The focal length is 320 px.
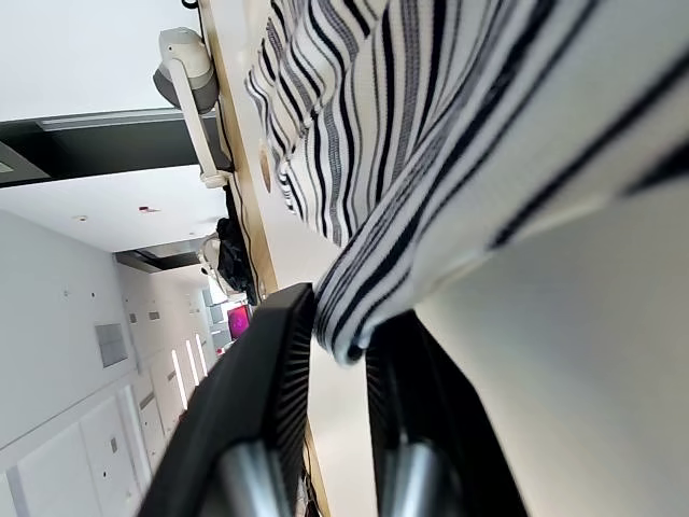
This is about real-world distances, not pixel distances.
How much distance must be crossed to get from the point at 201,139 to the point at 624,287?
2.223ft

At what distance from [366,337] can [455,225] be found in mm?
34

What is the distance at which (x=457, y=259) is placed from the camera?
71 mm

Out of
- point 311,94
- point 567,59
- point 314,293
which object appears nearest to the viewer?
point 567,59

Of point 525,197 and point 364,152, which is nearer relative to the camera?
point 525,197

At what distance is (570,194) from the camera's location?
5.5 centimetres

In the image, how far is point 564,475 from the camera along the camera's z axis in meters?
0.068

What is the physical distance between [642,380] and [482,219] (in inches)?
1.46

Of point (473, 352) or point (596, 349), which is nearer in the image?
point (596, 349)

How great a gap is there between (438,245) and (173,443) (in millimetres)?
62

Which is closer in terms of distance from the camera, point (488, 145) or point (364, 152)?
point (488, 145)

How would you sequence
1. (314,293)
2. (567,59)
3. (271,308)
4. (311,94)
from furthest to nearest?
(311,94) → (314,293) → (271,308) → (567,59)

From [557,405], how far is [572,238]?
35mm

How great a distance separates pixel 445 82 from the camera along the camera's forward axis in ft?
0.241

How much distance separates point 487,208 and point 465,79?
26 mm

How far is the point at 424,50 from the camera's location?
0.076 metres

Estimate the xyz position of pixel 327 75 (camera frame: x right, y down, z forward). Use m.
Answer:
(-0.006, -0.071, 0.116)

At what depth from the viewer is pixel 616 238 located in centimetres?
5.1

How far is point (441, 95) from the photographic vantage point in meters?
0.074

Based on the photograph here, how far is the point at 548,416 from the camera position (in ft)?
0.227

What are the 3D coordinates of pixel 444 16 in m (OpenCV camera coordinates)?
(0.021, -0.055, 0.069)

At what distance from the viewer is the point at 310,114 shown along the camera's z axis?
0.131m

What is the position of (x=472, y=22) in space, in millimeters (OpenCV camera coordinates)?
(25, -49, 63)
